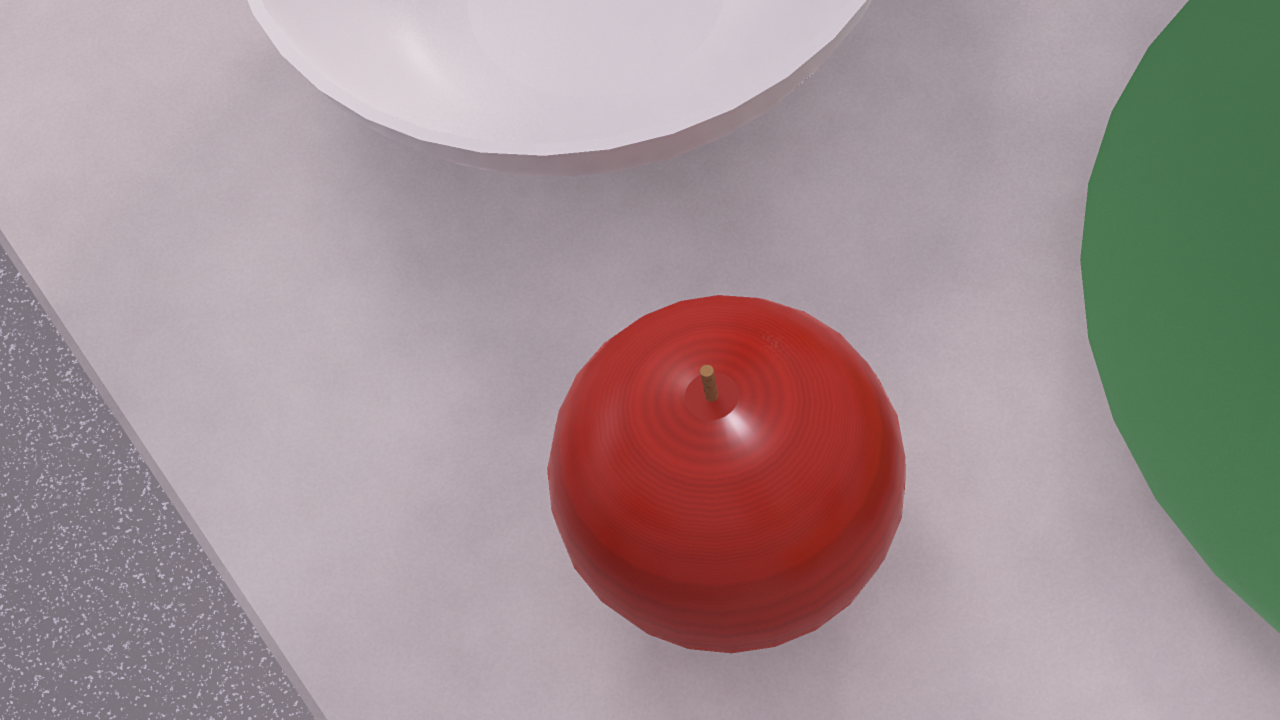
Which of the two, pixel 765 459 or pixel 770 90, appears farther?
pixel 770 90

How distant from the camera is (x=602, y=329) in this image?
527 mm

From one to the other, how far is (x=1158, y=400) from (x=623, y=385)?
0.391 feet

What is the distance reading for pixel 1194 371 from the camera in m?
0.49

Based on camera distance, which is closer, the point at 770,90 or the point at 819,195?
the point at 770,90

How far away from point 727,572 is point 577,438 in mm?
40

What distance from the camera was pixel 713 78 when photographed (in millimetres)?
551

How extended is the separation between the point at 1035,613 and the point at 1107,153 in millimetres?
107

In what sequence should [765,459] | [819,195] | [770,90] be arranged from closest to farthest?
1. [765,459]
2. [770,90]
3. [819,195]

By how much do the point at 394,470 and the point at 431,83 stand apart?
0.326 feet

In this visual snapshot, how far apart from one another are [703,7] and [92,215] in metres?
0.16

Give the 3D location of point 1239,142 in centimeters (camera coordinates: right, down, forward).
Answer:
(13.5, -4.9, 51.9)

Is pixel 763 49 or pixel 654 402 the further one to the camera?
pixel 763 49

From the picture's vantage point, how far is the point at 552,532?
50.4cm

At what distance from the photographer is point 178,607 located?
1.20 m

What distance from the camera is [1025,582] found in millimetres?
486

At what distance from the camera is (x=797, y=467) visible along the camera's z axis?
1.431 ft

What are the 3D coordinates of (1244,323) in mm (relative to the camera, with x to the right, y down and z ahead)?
(130, -8, 498)

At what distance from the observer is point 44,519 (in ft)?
4.05

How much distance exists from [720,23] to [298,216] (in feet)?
0.37

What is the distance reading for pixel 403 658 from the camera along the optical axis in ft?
1.62

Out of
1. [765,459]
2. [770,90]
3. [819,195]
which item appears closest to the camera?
[765,459]

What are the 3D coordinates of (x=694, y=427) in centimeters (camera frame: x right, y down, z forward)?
(1.0, 1.3, 43.8)
